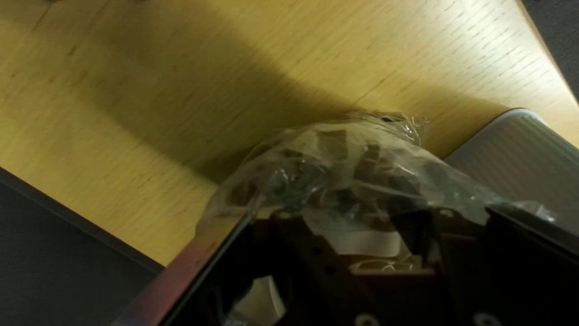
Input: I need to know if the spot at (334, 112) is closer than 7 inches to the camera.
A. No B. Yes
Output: A
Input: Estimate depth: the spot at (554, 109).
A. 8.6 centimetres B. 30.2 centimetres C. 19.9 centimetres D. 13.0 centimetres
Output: B
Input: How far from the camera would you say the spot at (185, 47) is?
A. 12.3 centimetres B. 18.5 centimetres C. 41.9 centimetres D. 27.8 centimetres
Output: D
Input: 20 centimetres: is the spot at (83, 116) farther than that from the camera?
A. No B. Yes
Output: B
